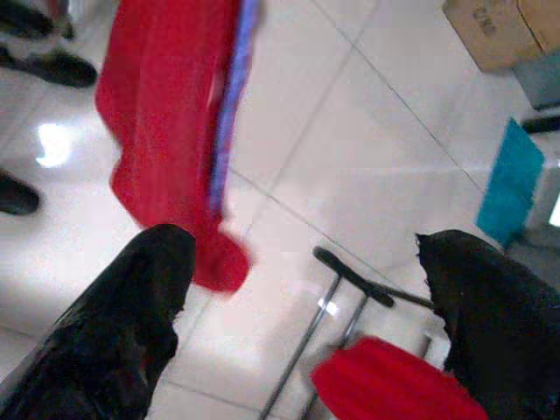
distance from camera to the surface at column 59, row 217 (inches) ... 29.2
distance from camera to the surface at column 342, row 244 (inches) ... 42.7
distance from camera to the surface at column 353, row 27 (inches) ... 41.7
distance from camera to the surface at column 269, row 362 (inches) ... 39.1
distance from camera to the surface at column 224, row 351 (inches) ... 36.6
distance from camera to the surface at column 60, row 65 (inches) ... 26.7
